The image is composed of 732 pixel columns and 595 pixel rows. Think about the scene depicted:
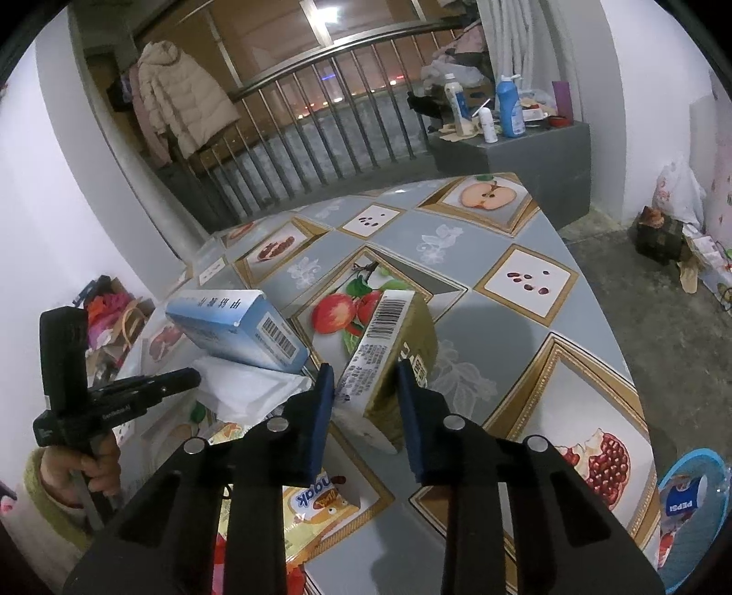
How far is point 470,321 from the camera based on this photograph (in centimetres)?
18.7

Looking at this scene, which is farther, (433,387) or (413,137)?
(413,137)

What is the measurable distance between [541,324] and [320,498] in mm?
172

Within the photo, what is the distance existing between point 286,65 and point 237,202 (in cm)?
127.9

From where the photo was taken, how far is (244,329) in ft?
0.538

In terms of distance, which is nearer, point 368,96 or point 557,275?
point 557,275

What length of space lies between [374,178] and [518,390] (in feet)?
6.508

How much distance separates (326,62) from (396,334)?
7.356ft

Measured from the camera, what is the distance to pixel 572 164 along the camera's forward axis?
0.706m

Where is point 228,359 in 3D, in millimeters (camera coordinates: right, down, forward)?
(-120, 51, 228)

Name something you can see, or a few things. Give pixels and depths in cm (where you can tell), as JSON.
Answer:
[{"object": "olive-gold carton", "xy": [389, 353], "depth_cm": 12.2}, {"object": "yellow snack packet", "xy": [311, 508]}, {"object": "tissue", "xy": [247, 389], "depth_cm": 18.2}, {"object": "blue trash basket", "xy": [686, 458]}, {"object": "grey cabinet", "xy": [526, 147], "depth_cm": 63.8}, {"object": "concrete floor", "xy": [664, 321]}]

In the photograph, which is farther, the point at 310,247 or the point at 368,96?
the point at 368,96

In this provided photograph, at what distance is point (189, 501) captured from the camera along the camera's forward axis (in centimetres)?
4.7

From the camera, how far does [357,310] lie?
236 millimetres

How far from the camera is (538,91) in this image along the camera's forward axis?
2.455 ft

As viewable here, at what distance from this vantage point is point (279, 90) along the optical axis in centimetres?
159.8

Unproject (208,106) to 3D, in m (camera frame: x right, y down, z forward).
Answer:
(-1.022, -1.290, 1.307)

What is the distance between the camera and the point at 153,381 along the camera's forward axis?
188 mm
